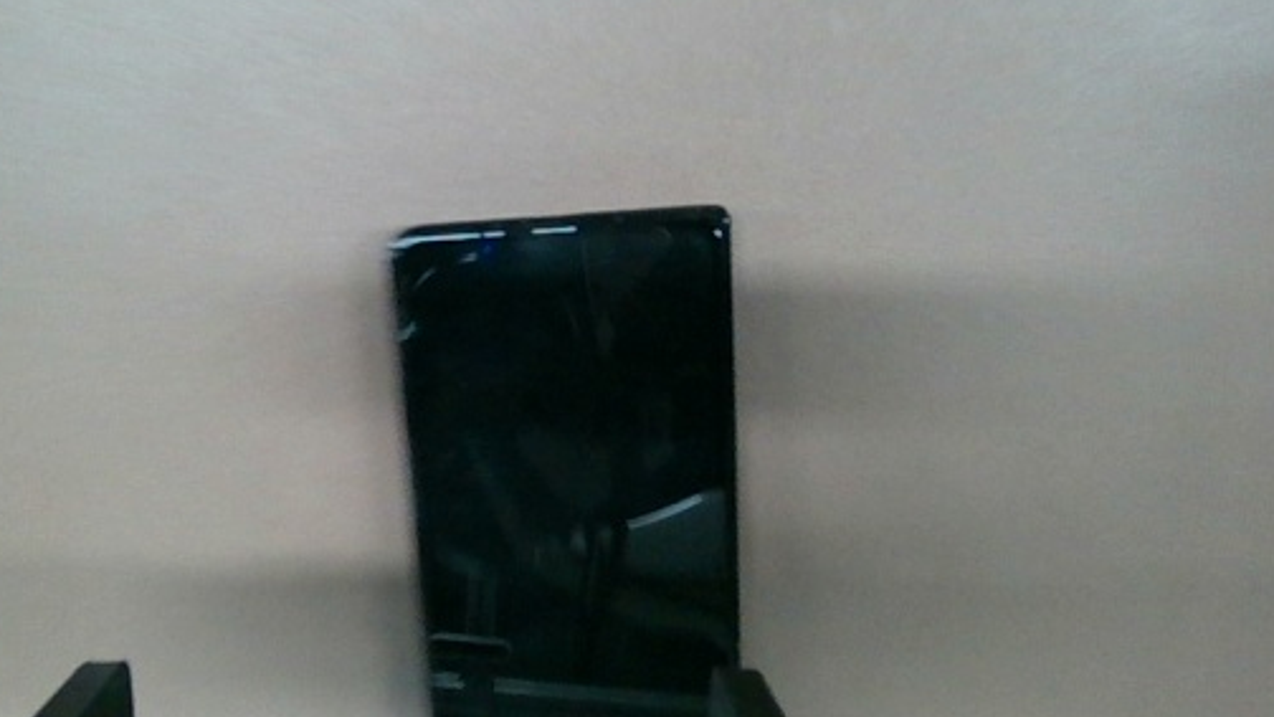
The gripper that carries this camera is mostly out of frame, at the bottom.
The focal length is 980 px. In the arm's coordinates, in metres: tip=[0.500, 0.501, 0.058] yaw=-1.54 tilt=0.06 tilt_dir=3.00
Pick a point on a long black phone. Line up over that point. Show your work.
Long black phone: pixel (573, 548)
Going straight down, the gripper lands at: (446, 565)
Error right in the picture ≈ 0.027 m
Error up in the picture ≈ 0.004 m
Picture right, in the arm's axes = (cos(yaw), sin(yaw)) = (cos(-1.54), sin(-1.54)) = (0.031, -1.000)
Picture up, in the arm's axes = (-sin(yaw), cos(yaw)) = (1.000, 0.031)
Move = error right × picture right + error up × picture up = 0.027 × (0.031, -1.000) + 0.004 × (1.000, 0.031) = (0.005, -0.027) m
New position = tip + move = (0.500, 0.501) + (0.005, -0.027) = (0.505, 0.474) m
Distance to move = √(0.005² + (-0.027)²) = 0.027 m
Already lined up (within 0.02 m)? 0.027 ≥ 0.02, so no
